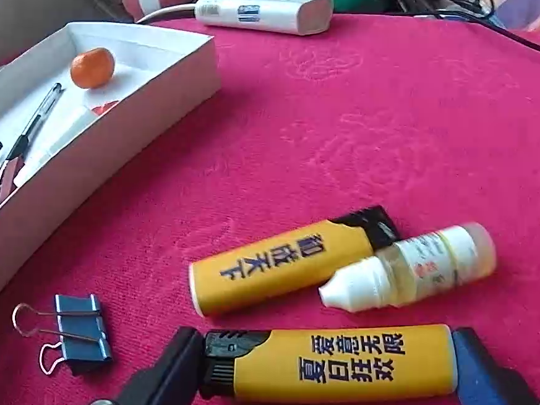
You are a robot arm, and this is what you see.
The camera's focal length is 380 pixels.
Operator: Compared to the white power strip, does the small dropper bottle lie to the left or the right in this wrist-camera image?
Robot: Right
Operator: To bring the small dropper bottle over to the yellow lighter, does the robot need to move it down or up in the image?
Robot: Down
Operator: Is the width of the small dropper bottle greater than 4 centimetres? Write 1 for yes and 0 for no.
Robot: 0
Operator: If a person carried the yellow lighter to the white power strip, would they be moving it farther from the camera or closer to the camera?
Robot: Farther
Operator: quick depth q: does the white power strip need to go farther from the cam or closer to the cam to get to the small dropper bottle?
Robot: Closer
